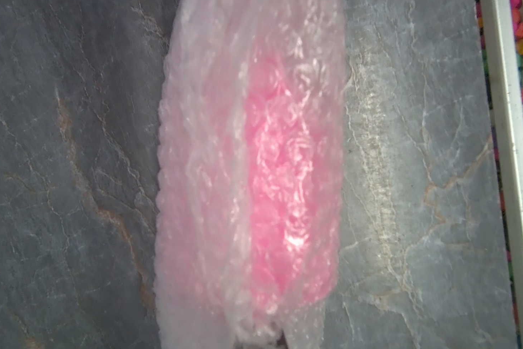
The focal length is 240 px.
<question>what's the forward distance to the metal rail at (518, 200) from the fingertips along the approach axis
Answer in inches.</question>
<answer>2.9 in</answer>
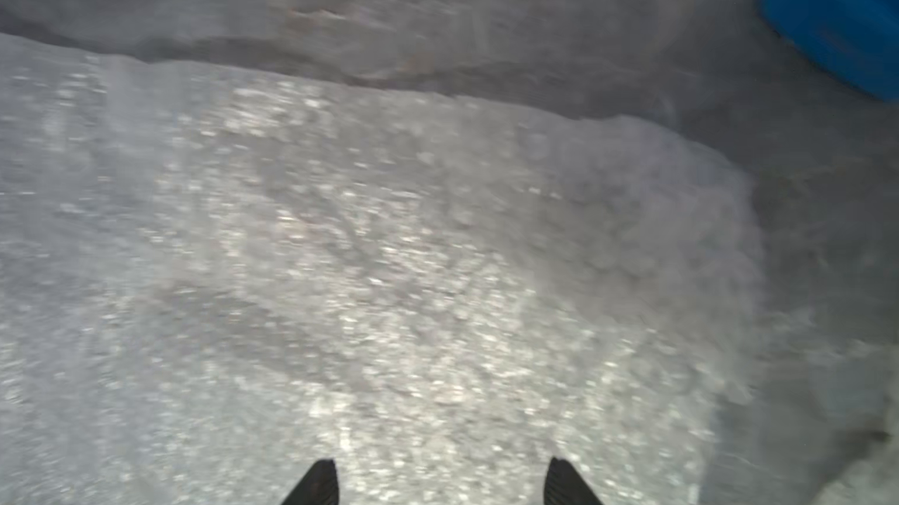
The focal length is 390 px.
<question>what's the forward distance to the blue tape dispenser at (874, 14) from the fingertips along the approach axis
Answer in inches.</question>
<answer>2.0 in</answer>
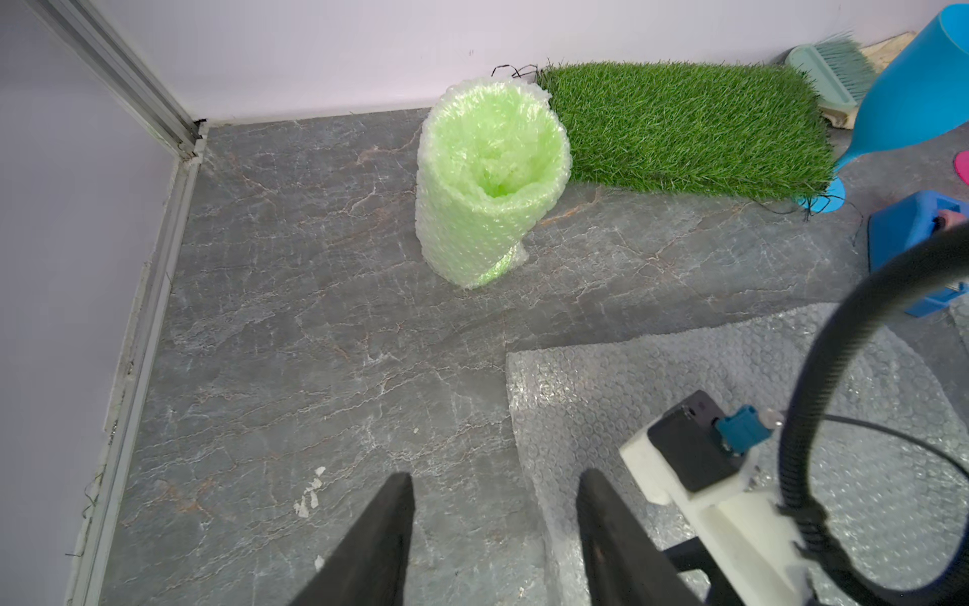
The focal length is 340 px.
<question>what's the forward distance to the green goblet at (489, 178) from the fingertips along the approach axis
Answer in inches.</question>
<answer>7.6 in</answer>
